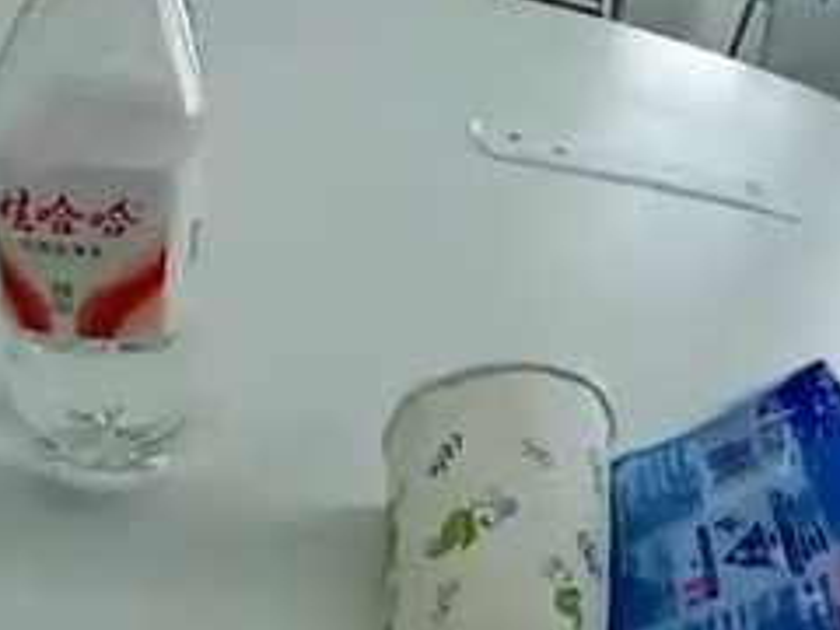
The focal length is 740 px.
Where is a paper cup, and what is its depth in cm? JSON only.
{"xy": [498, 449], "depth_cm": 17.1}
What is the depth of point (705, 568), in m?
0.167
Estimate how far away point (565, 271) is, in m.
0.371
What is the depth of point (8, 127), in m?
0.138
